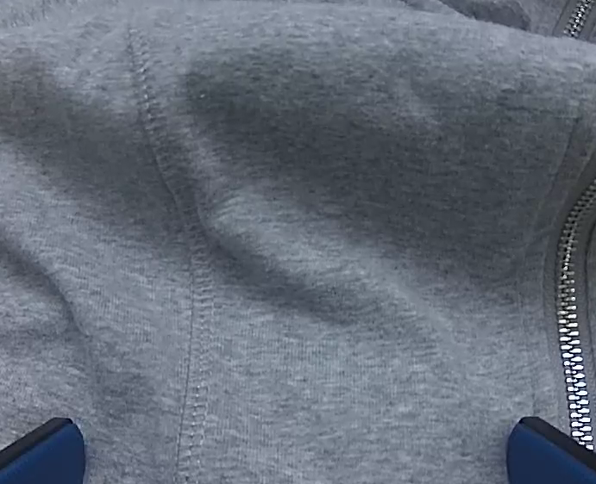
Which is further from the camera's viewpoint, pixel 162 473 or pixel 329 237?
pixel 329 237

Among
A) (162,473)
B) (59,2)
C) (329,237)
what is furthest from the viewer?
(59,2)

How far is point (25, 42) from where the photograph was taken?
0.162 m

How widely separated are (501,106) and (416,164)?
0.078 feet

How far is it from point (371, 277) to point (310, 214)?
2.1cm

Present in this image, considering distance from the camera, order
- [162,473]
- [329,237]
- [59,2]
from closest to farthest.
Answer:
[162,473], [329,237], [59,2]

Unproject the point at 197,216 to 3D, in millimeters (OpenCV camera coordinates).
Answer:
(-24, -6, 155)

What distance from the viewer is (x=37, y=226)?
157mm

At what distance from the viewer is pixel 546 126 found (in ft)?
0.433

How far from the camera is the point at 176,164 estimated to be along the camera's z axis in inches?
5.98

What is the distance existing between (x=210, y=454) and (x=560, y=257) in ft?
0.312

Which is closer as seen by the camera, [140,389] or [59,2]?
[140,389]

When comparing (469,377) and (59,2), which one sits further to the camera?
(59,2)

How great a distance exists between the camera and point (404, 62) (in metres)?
0.135

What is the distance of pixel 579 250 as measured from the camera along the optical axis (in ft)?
0.490

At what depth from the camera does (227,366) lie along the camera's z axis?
145mm

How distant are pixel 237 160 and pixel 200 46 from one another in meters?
0.029

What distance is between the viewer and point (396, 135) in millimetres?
141

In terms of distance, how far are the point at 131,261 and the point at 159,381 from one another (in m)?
0.032

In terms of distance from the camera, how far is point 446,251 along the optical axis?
0.152 metres

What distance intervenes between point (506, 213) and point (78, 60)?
11.4 cm

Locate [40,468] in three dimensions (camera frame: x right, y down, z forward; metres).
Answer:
(-0.049, 0.043, 0.111)

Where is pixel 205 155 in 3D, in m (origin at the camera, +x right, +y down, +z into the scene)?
(-0.022, -0.021, 0.151)
